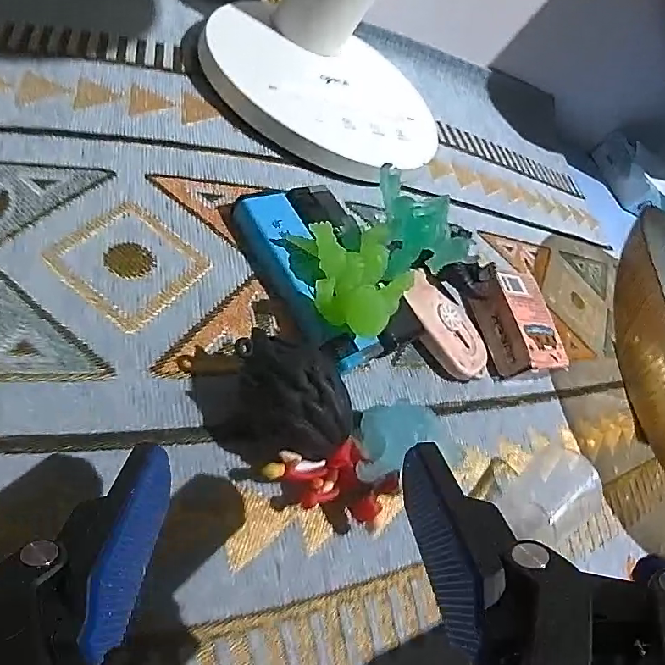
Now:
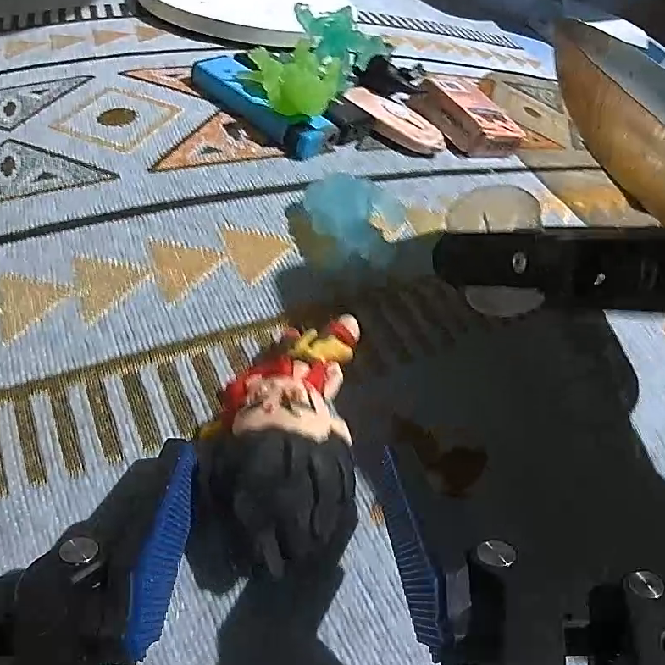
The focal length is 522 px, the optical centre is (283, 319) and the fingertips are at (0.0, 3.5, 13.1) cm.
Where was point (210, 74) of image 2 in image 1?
[255, 223]
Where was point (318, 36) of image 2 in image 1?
[399, 226]
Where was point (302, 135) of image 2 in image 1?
[342, 357]
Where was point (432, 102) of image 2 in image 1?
[489, 307]
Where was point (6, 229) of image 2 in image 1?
out of view
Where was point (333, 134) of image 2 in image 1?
[375, 353]
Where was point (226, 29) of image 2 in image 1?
[290, 139]
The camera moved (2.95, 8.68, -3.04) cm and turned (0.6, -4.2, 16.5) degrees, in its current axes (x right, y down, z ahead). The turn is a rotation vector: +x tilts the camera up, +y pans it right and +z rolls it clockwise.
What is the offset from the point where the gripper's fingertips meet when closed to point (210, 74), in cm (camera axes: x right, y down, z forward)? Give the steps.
Match in image 1: (255, 223)
Lens distortion: too large to triangulate
Estimated depth ~ 23.3 cm
Right of the camera ~ -3.6 cm
Down from the camera ~ -11.9 cm
From the fingertips = (right, down, depth) - fingertips = (-3.6, -11.9, 23.3) - (0.0, 3.5, 13.1) = (-3.6, -15.4, 10.2) cm
Is that point where the fingertips would close? no
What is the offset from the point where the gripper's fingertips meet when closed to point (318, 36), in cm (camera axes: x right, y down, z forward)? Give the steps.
Match in image 1: (399, 226)
Lens distortion: too large to triangulate
Estimated depth ~ 22.1 cm
Right of the camera ~ 1.7 cm
Down from the camera ~ -13.4 cm
From the fingertips = (right, down, depth) - fingertips = (1.7, -13.4, 22.1) - (0.0, 3.5, 13.1) = (1.7, -16.9, 9.0) cm
Is that point where the fingertips would close? no
